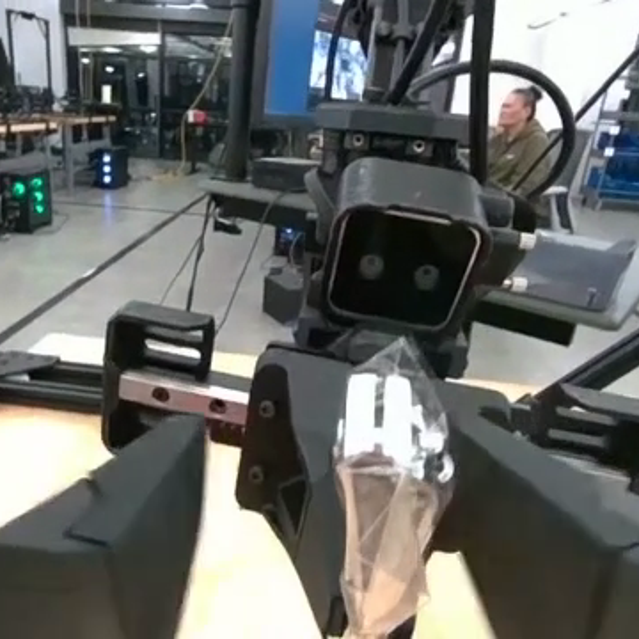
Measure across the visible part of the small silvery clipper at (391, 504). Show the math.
Real size ≈ 1.5 cm
Edges: (343, 504), (444, 504)
Size in pixels = 444 - 343 = 101 px
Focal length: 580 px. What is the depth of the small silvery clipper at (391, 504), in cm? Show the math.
Distance from the camera = focal length · real size / size in pixels = 580 · 1.5 / 101 = 8.6 cm
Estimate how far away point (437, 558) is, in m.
0.41
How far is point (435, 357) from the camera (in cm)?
19.6
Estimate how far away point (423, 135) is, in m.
0.23
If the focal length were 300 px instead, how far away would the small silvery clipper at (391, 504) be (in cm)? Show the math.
Distance from the camera = focal length · real size / size in pixels = 300 · 1.5 / 101 = 4.5 cm
